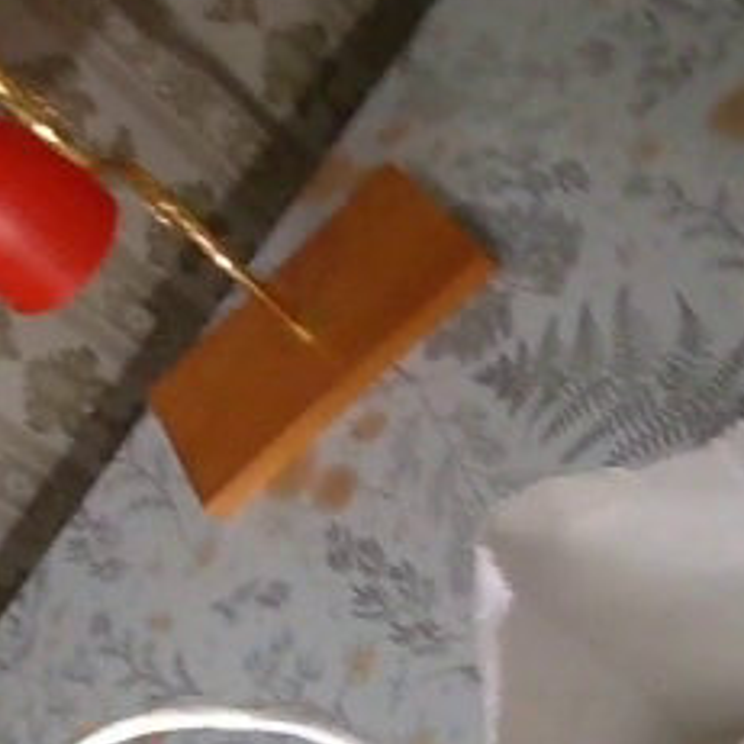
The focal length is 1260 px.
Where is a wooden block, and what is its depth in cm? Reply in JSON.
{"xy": [391, 265], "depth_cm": 71.8}
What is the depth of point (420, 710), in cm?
57.3
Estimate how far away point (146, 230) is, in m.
0.870
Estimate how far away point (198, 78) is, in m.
0.859
